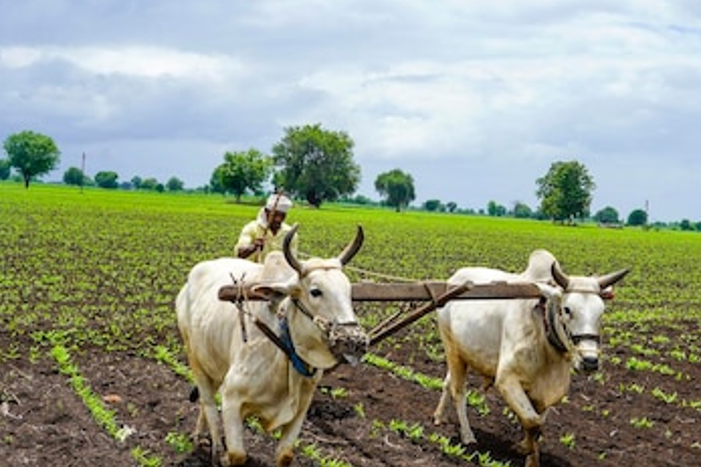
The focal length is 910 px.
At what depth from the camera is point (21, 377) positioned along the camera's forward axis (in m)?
12.0

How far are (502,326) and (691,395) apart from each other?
4826 mm

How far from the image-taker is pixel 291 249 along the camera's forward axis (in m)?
7.03

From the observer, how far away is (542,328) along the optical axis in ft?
29.2

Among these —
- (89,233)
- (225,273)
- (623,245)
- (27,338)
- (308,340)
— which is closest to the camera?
(308,340)

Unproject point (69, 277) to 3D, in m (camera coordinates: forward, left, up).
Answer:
(23.89, 6.99, -1.11)

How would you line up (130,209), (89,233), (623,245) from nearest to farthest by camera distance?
(89,233)
(623,245)
(130,209)

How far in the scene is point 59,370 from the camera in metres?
12.5

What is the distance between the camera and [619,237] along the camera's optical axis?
76.3 meters

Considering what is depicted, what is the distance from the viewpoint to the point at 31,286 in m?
21.8

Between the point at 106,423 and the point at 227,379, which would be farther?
the point at 106,423

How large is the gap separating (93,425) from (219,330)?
7.34 feet

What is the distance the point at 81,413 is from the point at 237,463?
316 centimetres

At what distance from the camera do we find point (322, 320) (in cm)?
690

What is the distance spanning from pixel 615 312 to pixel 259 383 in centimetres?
1642

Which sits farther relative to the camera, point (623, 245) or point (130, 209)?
point (130, 209)

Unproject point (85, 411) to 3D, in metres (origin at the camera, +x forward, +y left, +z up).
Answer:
(10.31, 2.84, -1.93)

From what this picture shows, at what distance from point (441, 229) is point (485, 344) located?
199 feet

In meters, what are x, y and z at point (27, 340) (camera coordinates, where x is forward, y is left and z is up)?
(14.67, 4.91, -1.64)

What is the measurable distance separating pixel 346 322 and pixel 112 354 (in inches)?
315

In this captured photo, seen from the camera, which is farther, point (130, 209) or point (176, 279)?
point (130, 209)

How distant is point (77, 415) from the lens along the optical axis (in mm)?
10103

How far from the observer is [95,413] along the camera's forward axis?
10.1 meters
